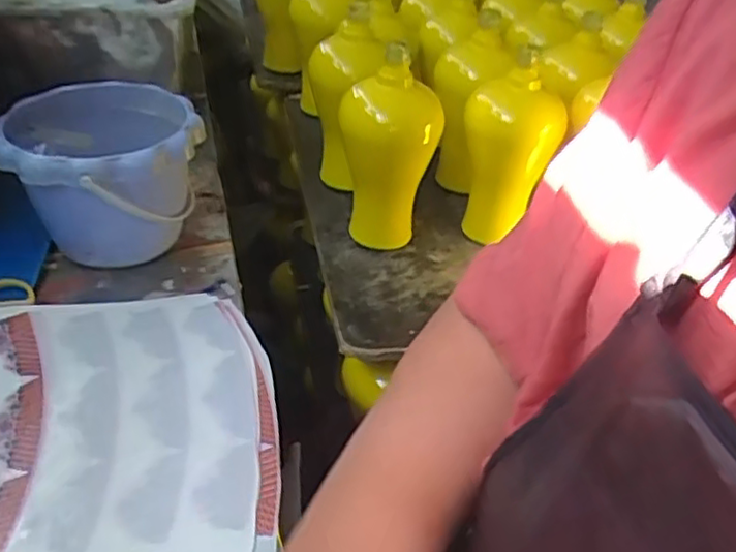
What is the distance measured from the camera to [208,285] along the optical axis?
589mm

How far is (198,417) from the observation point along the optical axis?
0.470m

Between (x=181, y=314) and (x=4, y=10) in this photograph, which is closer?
(x=181, y=314)

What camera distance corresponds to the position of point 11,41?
2.426ft

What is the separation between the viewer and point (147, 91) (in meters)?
0.637

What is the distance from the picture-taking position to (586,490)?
211 millimetres

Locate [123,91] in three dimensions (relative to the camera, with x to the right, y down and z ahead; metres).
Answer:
(-0.219, -0.165, 0.636)

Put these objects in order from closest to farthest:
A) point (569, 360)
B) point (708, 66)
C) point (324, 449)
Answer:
point (708, 66) < point (569, 360) < point (324, 449)

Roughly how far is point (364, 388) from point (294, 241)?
574mm

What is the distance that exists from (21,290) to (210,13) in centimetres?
144.8

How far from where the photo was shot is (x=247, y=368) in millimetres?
513

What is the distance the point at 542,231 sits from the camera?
0.313m

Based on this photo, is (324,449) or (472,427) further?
(324,449)

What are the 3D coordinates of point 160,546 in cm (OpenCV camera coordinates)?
(-11.5, 15.0, 38.9)

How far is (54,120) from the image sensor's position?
2.007ft

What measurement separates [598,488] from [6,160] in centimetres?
48.3

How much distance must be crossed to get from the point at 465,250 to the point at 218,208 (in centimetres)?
27.9

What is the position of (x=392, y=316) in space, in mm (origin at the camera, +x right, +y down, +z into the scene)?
(23, 39, 681)

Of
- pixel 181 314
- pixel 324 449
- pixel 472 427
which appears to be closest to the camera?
pixel 472 427

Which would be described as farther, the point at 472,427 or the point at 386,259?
the point at 386,259

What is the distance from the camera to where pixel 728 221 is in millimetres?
203

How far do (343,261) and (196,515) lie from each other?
399 mm

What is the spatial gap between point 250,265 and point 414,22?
49.4 centimetres
